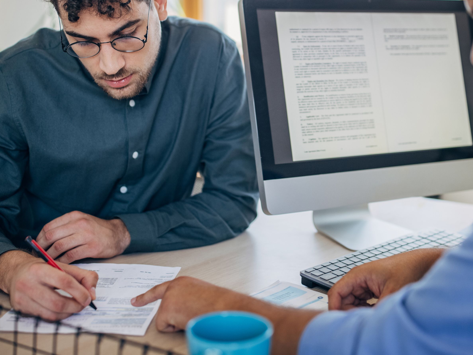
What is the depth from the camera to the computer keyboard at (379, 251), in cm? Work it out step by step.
Edge pixels: (301, 283), (452, 232)
Real span parallel to the image plane ≈ 30.4 cm
Span in pixels = √((452 - 301)² + (283 - 232)²) = 159 px
Focal length ≈ 510 px
Distance = focal length × real span / span in pixels = 510 × 30.4 / 159 = 97.5 cm
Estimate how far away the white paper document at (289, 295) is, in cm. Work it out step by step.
Edge pixels: (254, 293), (327, 308)
Real span parallel to the image plane ≈ 12.0 cm
Span in pixels = √((327 - 254)² + (308 - 293)²) = 75 px
Distance = focal length × real span / span in pixels = 510 × 12.0 / 75 = 81.6 cm
